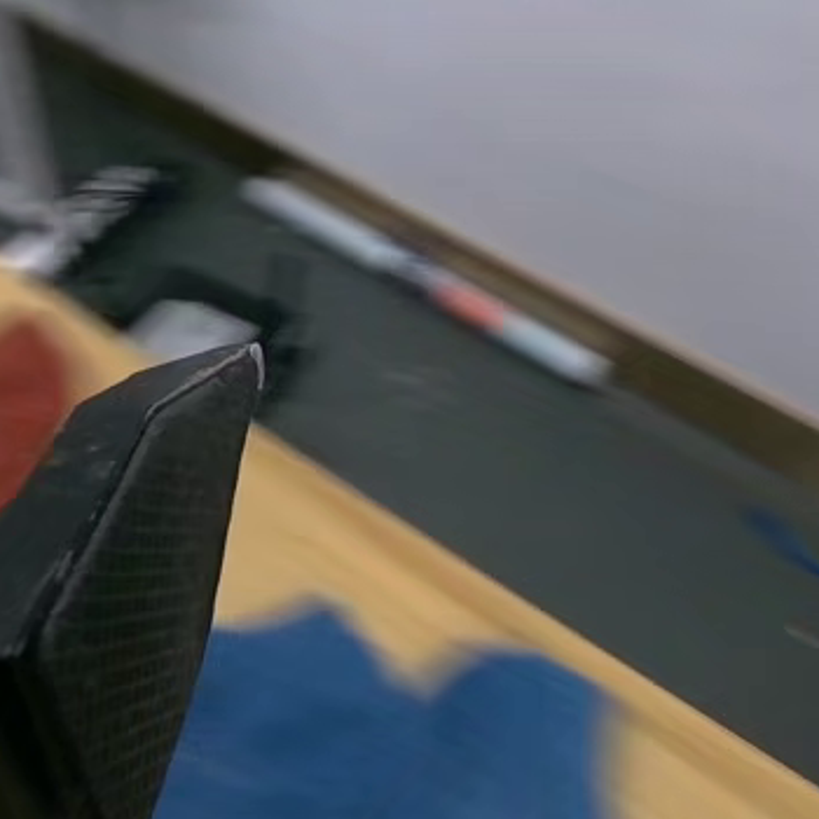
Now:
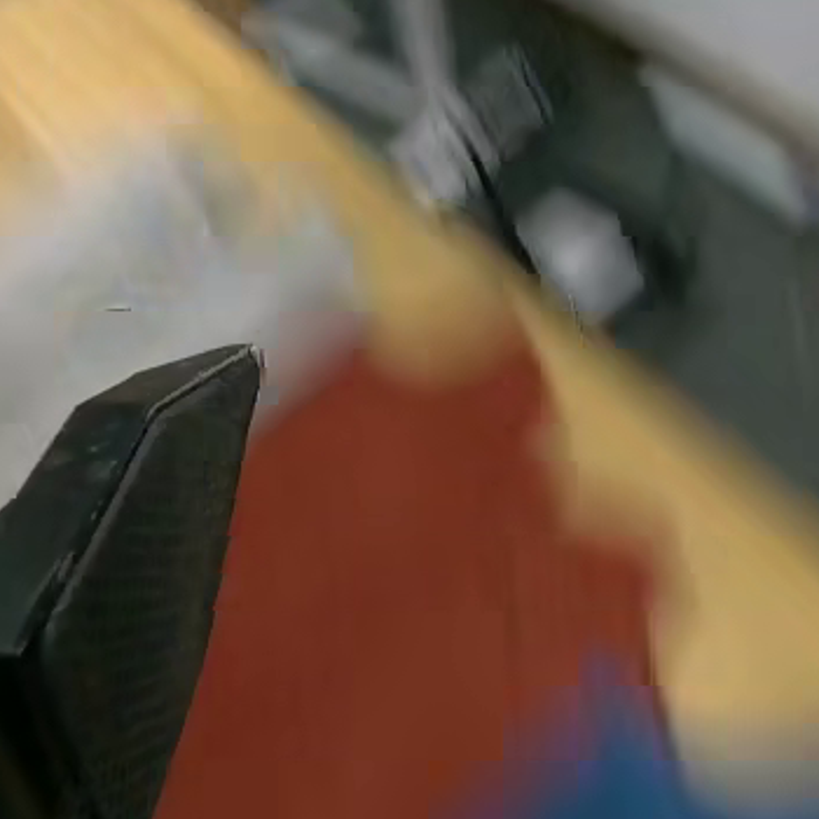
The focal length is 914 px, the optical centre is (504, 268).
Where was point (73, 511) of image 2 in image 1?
on the gripper
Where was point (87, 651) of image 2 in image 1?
on the gripper
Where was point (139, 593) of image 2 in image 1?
on the gripper
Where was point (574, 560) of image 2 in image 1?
hidden
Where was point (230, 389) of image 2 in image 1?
on the gripper
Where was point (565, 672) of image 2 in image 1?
hidden
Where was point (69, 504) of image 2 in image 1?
on the gripper
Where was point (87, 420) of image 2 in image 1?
on the gripper
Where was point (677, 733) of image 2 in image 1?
hidden
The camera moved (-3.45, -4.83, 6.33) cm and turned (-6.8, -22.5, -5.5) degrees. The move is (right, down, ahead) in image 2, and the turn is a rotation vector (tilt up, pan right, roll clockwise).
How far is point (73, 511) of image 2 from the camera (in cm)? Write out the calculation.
Same point in image 1: it moves with the camera, so can't triangulate
Depth ≈ 6.7 cm
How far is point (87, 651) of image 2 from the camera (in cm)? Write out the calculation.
Same point in image 1: it moves with the camera, so can't triangulate
Depth ≈ 6.3 cm
